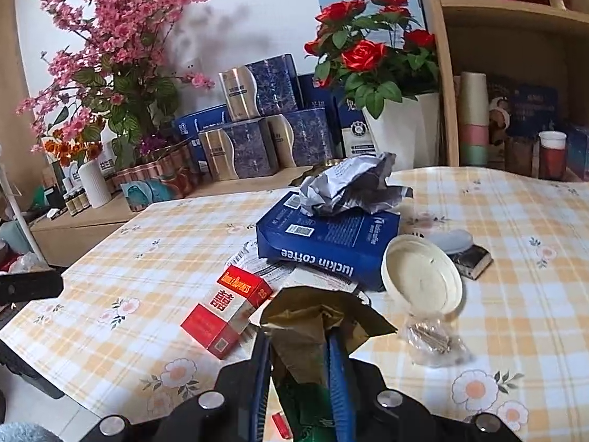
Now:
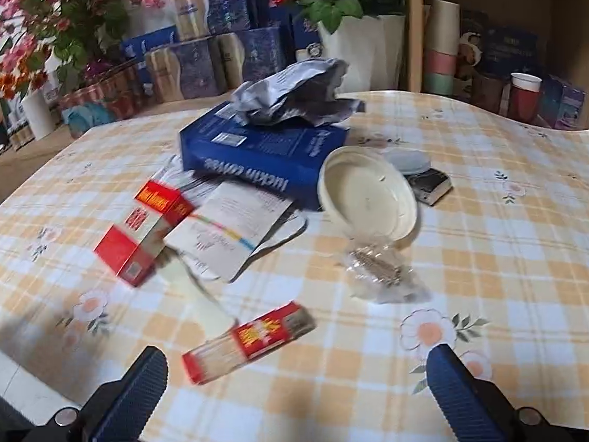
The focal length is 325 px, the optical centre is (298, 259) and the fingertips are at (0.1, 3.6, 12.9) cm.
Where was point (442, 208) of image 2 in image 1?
[483, 280]
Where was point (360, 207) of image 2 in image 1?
[416, 288]
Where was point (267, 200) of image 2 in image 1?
[336, 285]
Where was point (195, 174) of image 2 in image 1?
[269, 260]
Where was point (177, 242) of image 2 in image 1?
[260, 322]
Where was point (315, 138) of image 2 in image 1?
[373, 226]
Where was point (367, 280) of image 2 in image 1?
[424, 350]
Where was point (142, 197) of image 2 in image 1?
[224, 281]
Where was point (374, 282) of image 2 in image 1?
[430, 351]
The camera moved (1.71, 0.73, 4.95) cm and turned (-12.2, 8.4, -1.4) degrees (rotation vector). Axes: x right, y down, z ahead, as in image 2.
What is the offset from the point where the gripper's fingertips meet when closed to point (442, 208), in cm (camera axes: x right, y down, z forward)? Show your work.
In image 1: (483, 280)
Lens distortion: too large to triangulate
Depth ≈ 28.7 cm
Right of the camera ≈ 13.7 cm
Down from the camera ≈ -4.9 cm
Offset = (right, down, depth) - fingertips = (13.7, -4.9, 28.7) - (0.1, 3.6, 12.9) = (13.6, -8.5, 15.8) cm
If I closed now, would that point be between the fingertips? no
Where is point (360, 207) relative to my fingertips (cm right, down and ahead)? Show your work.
In image 1: (416, 288)
Lens distortion: too large to triangulate
Depth ≈ 26.4 cm
Right of the camera ≈ 5.2 cm
Down from the camera ≈ -4.3 cm
Offset = (right, down, depth) - fingertips = (5.2, -4.3, 26.4) - (0.1, 3.6, 12.9) = (5.1, -7.9, 13.5) cm
If I closed now, would that point be between the fingertips? no
